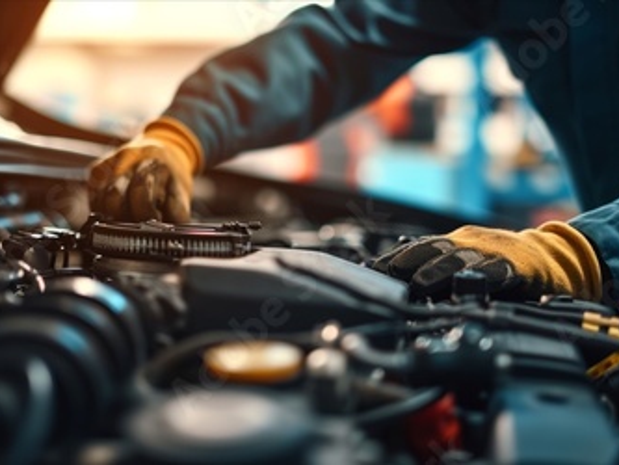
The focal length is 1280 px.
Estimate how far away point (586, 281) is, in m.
1.379
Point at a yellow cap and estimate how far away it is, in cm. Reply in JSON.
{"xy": [253, 361], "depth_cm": 89.7}
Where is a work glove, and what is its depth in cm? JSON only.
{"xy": [500, 263], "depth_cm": 128.3}
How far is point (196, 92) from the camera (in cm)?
191.0
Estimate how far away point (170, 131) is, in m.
1.835
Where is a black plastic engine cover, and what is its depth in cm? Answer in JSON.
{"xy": [285, 292], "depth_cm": 105.0}
